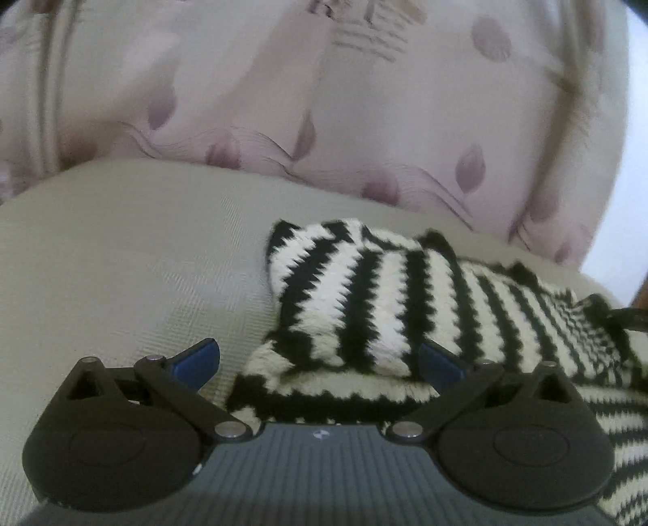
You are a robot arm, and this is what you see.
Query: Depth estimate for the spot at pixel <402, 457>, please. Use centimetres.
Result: 5.2 centimetres.
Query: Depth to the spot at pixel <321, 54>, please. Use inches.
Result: 13.7 inches.
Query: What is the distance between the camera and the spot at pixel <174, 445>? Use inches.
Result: 2.0 inches.
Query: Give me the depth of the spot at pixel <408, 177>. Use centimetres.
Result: 46.5 centimetres.
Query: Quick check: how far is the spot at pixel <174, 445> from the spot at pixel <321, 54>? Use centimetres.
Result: 44.7 centimetres.
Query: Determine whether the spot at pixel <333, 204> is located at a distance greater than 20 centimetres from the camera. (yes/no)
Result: Yes.
